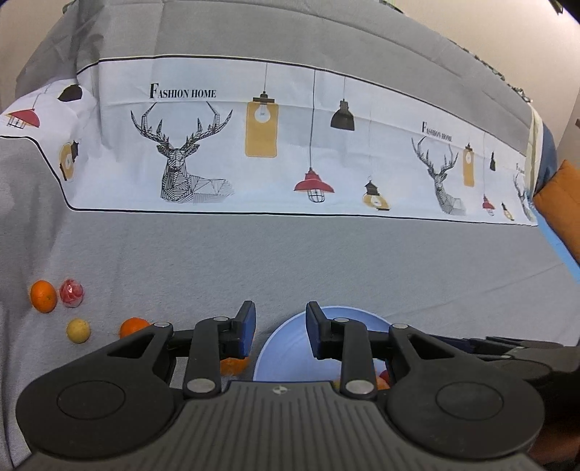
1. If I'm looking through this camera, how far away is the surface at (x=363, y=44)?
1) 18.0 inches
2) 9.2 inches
1
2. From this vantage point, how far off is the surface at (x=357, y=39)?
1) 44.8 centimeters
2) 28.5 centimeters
1
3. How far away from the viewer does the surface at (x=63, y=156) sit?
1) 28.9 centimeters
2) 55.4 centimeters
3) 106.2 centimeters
1
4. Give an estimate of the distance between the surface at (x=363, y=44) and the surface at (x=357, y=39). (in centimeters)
1.8 centimeters
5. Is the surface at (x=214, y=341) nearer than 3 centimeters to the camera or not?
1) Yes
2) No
2
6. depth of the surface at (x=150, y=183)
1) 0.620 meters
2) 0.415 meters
2
